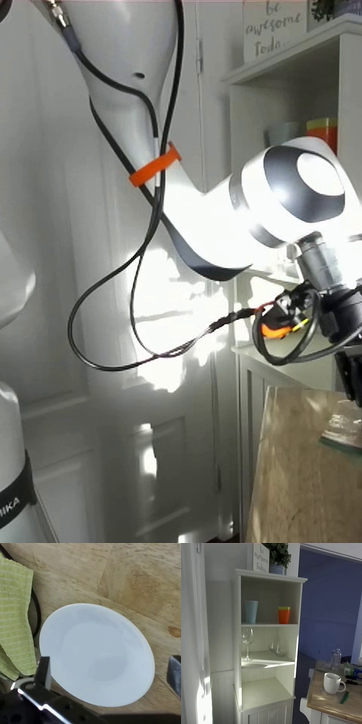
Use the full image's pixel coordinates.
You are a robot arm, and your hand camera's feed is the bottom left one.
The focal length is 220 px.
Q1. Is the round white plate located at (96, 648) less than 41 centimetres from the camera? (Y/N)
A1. Y

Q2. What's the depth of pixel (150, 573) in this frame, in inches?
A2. About 9.9 inches

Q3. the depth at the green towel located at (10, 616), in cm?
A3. About 31.9 centimetres

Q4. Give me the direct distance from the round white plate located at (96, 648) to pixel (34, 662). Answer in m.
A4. About 0.115 metres

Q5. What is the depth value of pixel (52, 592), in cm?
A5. About 31.4 centimetres

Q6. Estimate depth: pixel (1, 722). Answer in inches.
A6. About 4.1 inches

